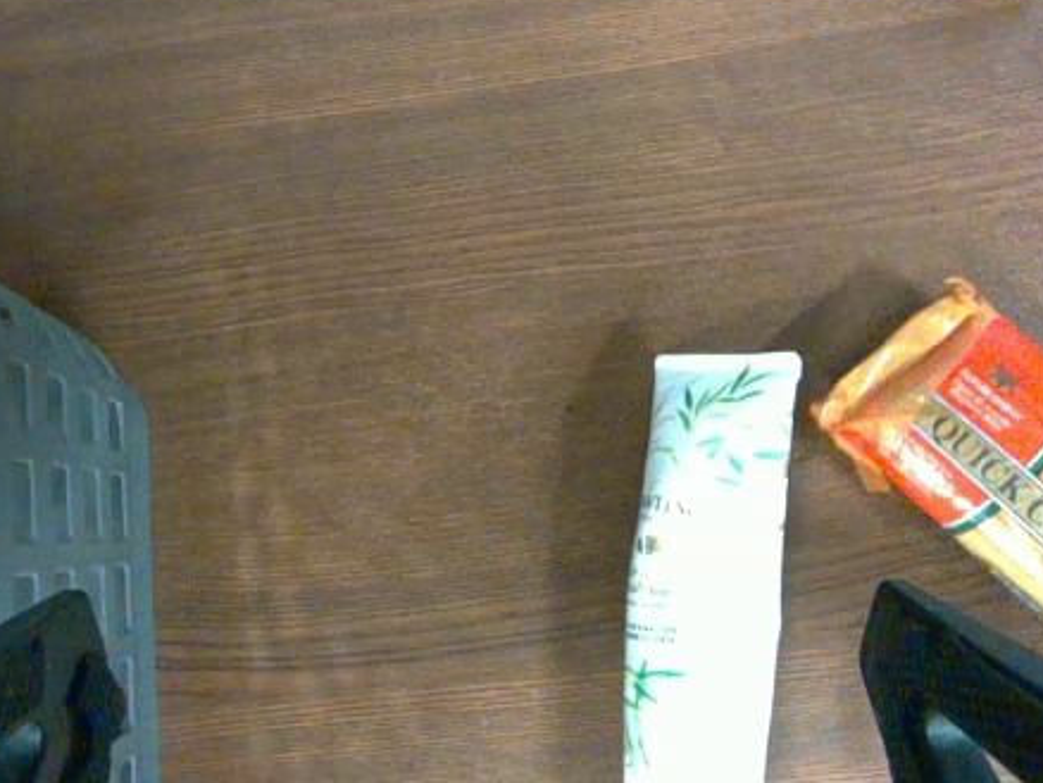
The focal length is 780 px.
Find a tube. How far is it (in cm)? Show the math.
Pixel: (706, 572)
Endpoints: (632, 561), (780, 572)
Span in pixels = sqrt((780 - 632)^2 + (572 - 561)^2) = 148 px
Real span ≈ 5.6 cm
Depth = focal length * real span / span in pixels = 780 * 5.6 / 148 = 29.5 cm
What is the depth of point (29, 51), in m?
0.439
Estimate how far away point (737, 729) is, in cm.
28.4
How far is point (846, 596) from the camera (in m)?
0.328
